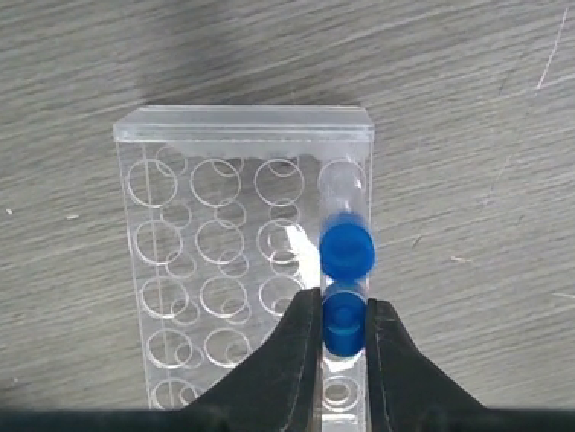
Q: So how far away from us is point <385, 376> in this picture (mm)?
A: 92 millimetres
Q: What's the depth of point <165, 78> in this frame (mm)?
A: 206 millimetres
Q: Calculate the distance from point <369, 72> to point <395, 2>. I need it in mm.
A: 24 millimetres
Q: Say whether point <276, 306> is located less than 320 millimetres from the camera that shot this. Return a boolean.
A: true
